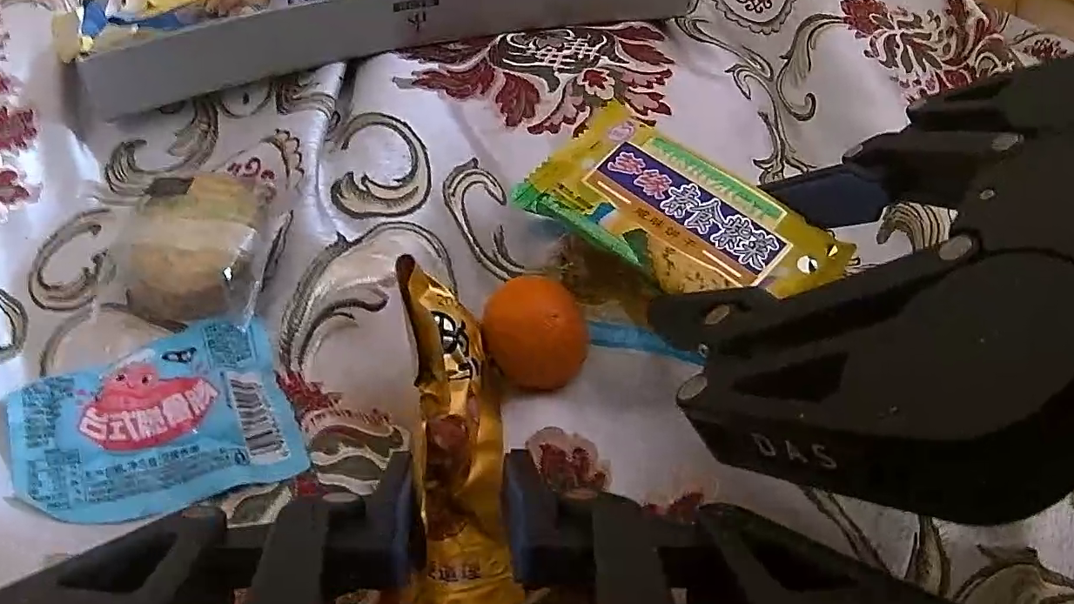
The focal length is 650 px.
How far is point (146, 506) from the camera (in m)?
0.160
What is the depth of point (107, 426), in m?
0.169
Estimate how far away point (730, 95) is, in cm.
30.5
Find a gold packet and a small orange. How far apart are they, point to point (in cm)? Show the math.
Gold packet: at (466, 584), depth ≈ 13.5 cm
Small orange: at (534, 325), depth ≈ 20.0 cm
Gap across the image ≈ 6.1 cm
Depth gap = 20.0 - 13.5 = 6.5 cm
Straight-line distance = √(gap across the image² + depth gap²) = √(6.1² + 6.5²) = 8.9 cm
